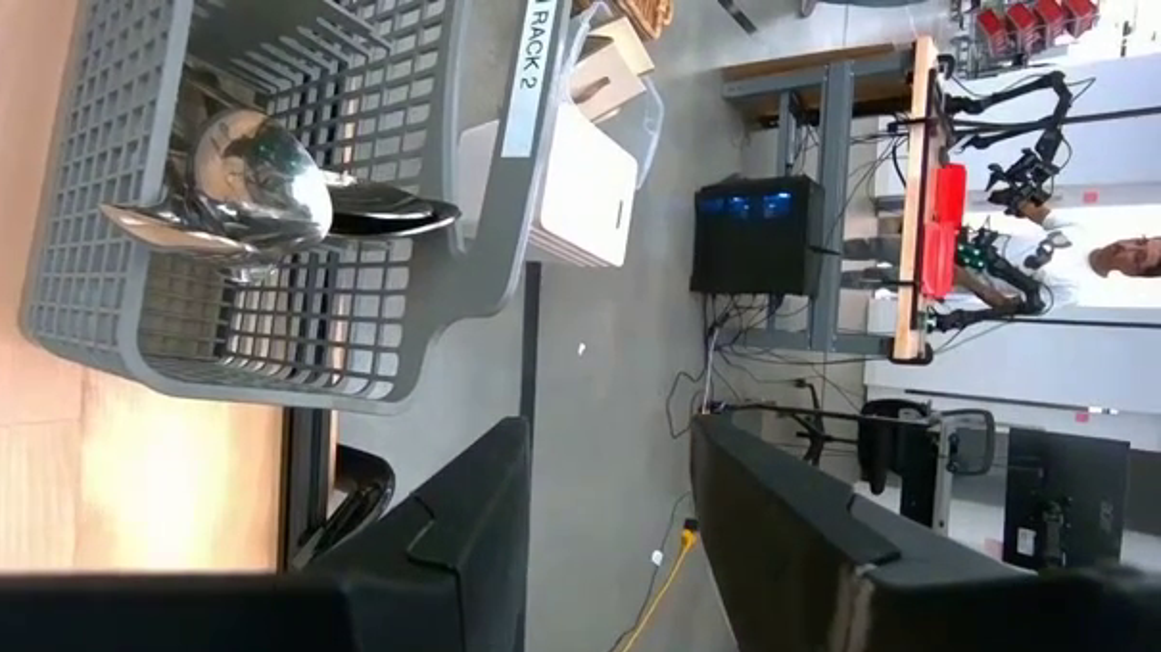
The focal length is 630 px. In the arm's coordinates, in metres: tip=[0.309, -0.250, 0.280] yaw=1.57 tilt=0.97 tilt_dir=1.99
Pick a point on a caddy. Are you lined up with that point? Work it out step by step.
Caddy: pixel (96, 284)
Going straight down, the gripper lands at: (208, 397)
Gap right in the image ≈ -0.017 m
Gap up in the image ≈ 0.037 m
Image right, in the arm's axes = (cos(yaw), sin(yaw)) = (cos(1.57), sin(1.57)) = (0.001, 1.000)
Image up, in the arm's axes = (-sin(yaw), cos(yaw)) = (-1.000, 0.001)
Move = gap right * image right + gap up * image up = -0.017 * (0.001, 1.000) + 0.037 * (-1.000, 0.001) = (-0.037, -0.017) m
Target = tip + move = (0.309, -0.250) + (-0.037, -0.017) = (0.272, -0.267) m
Length of the move = sqrt((-0.037)^2 + (-0.017)^2) = 0.041 m
Lined up (within 0.02 m)? 0.041 >= 0.02, so no
